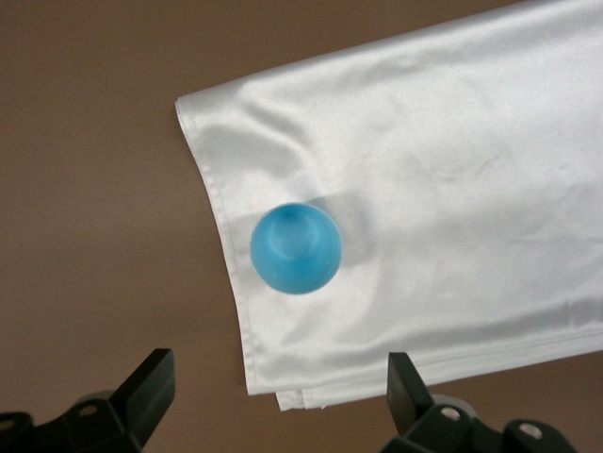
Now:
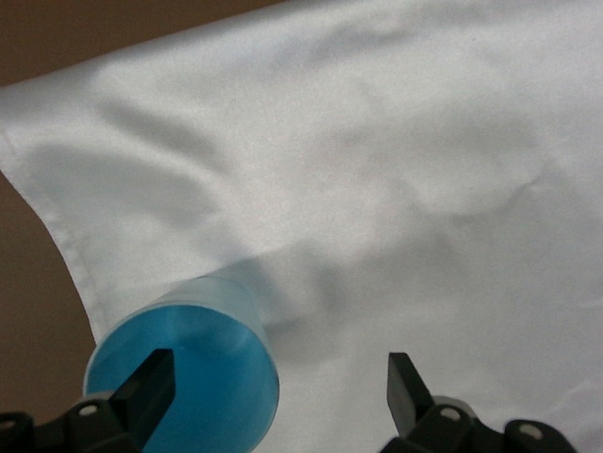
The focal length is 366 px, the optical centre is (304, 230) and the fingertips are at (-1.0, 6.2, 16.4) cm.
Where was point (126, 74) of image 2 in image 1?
[257, 87]
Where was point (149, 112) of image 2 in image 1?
[268, 109]
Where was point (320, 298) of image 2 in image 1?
[359, 224]
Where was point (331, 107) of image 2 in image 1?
[371, 109]
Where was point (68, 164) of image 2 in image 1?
[222, 137]
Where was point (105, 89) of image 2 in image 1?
[245, 95]
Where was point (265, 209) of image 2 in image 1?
[329, 168]
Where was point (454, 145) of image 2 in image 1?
[445, 134]
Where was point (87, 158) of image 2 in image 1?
[232, 134]
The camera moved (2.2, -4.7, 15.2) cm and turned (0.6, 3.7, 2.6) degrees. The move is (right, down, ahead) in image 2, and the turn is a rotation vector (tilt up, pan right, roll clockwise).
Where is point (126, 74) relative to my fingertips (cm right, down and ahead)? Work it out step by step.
In image 1: (257, 87)
Lens distortion: small
With the camera's turn undone = (257, 87) rotated by (-0.6, -3.7, -2.6) degrees = (227, 93)
Shift in x = 227 − 126 = 101 px
Pixels from centre = 227 − 304 = -77 px
Depth = (focal length × move right − pixels from centre × move ahead) / shift = (366 × 2.2 − (-77) × 15.2) / 101 = (805.2 − (-1170.4)) / 101 = 1975.6 / 101 = 19.6 cm
Right of the camera ≈ -9.6 cm
Down from the camera ≈ -8.5 cm
From the fingertips = (right, down, depth) − fingertips = (-9.6, -8.5, 19.6) − (-1.0, 6.2, 16.4) = (-8.6, -14.7, 3.2) cm
Between the fingers? no
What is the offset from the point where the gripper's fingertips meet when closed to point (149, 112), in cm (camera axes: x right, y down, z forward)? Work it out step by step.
In image 1: (268, 109)
Lens distortion: small
With the camera's turn undone = (268, 109) rotated by (-0.6, -3.7, -2.6) degrees = (239, 114)
Shift in x = 239 − 149 = 90 px
Pixels from centre = 239 − 304 = -65 px
Depth = (focal length × move right − pixels from centre × move ahead) / shift = (366 × 2.2 − (-65) × 15.2) / 90 = (805.2 − (-988)) / 90 = 1793.2 / 90 = 19.9 cm
Right of the camera = (x − centre x) × depth / focal length = (149 − 304) × 19.9 / 366 = -8.4 cm
Down from the camera = (y − centre y) × depth / focal length = (112 − 230) × 19.9 / 366 = -6.4 cm
From the fingertips = (right, down, depth) − fingertips = (-8.4, -6.4, 19.9) − (-1.0, 6.2, 16.4) = (-7.4, -12.6, 3.5) cm
Between the fingers? no
